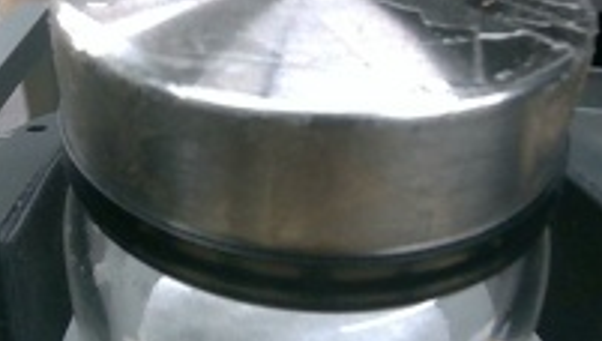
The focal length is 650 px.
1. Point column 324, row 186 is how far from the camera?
6.2 cm
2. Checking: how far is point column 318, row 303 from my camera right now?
6.7 cm
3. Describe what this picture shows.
A close-up shows a clear container with a scuffed silver metal lid and a dark band beneath it, with dark gripper parts at the left and right edges.
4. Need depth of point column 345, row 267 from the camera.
6.6 cm
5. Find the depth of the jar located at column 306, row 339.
6.8 cm
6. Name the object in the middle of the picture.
It is a clear container with a shiny metal lid.
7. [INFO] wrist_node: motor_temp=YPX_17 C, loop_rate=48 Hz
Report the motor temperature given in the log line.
The motor temperature is YPX_17 C.
